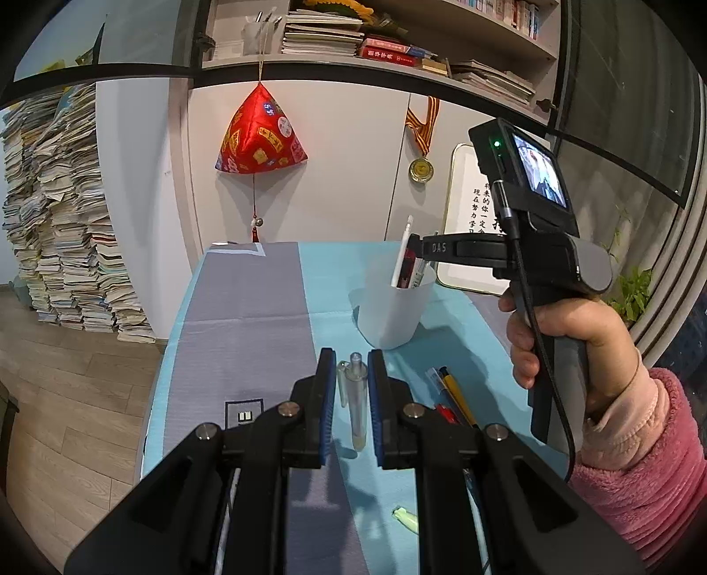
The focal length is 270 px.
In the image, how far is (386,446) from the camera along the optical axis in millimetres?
62

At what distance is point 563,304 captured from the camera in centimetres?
11.5

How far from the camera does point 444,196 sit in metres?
0.70

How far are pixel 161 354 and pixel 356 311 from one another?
0.88 metres

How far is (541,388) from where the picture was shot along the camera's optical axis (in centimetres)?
13.5

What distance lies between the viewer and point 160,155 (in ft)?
1.41

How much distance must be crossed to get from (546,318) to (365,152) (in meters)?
0.59

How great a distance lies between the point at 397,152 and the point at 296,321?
1.637 feet

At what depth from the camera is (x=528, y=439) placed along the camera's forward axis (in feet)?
0.73

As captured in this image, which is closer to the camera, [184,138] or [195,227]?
[184,138]

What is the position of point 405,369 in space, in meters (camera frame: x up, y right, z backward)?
(-0.092, 0.057, -0.295)

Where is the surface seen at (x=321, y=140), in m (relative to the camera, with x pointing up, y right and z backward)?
(0.342, -0.079, -0.556)

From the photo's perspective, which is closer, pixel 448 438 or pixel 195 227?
pixel 448 438

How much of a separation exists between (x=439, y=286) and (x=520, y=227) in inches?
12.11

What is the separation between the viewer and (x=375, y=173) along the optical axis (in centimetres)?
63.3

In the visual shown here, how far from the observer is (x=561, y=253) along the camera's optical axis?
0.10 meters

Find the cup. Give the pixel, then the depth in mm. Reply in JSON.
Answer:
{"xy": [391, 312], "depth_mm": 278}

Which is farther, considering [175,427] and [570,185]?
[570,185]
